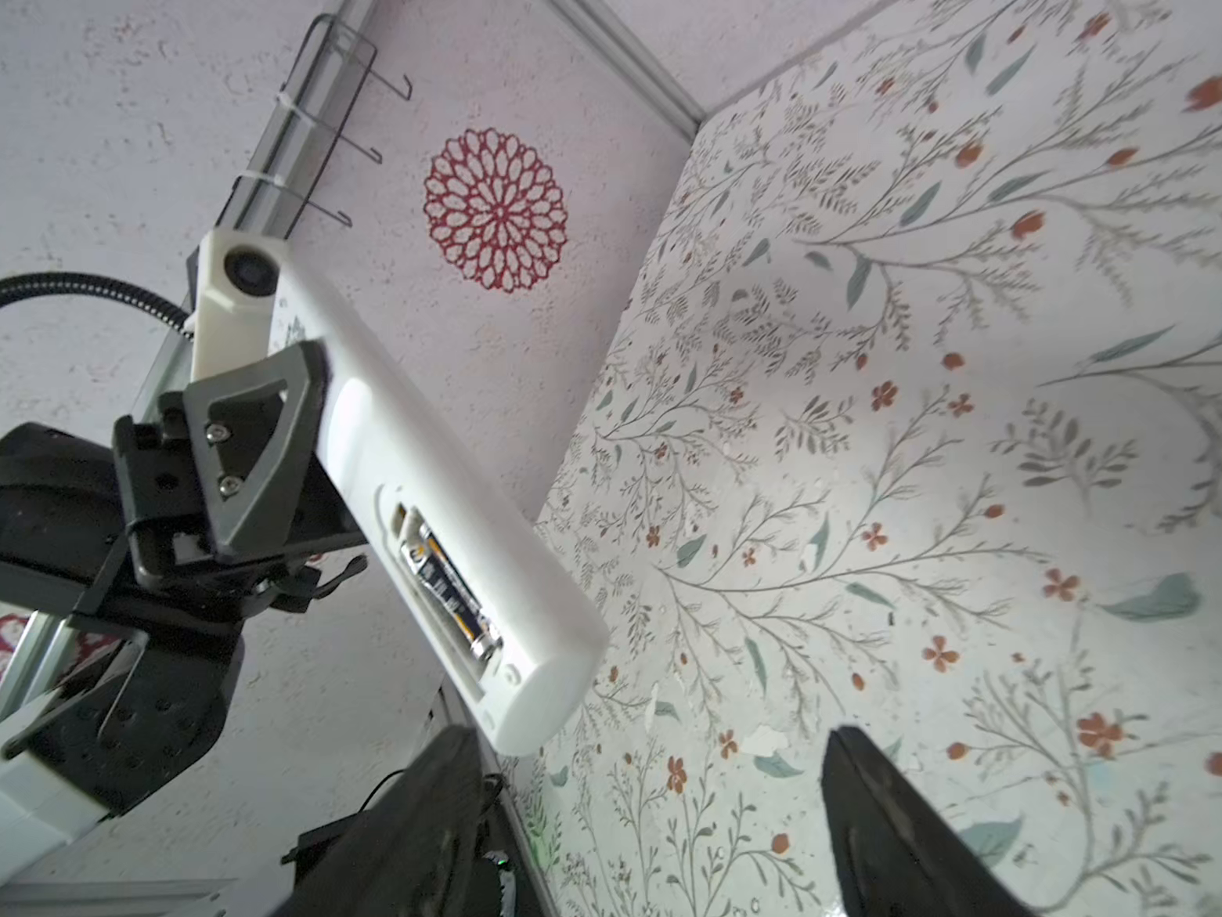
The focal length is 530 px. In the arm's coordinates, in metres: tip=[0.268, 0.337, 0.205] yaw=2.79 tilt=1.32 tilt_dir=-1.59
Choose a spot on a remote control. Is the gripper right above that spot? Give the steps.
Remote control: pixel (443, 488)
Going straight down, the gripper lands at: (1056, 831)
Error right in the image ~ -0.049 m
Error up in the image ~ 0.068 m
Image right, in the arm's axes = (cos(yaw), sin(yaw)) = (cos(2.79), sin(2.79)) = (-0.939, 0.344)
Image up, in the arm's axes = (-sin(yaw), cos(yaw)) = (-0.344, -0.939)
Move = error right * image right + error up * image up = -0.049 * (-0.939, 0.344) + 0.068 * (-0.344, -0.939) = (0.023, -0.081) m
New position = tip + move = (0.268, 0.337) + (0.023, -0.081) = (0.291, 0.256) m
Length of the move = sqrt(0.023**2 + (-0.081)**2) = 0.084 m
Lined up (within 0.02 m)? 0.084 >= 0.02, so no
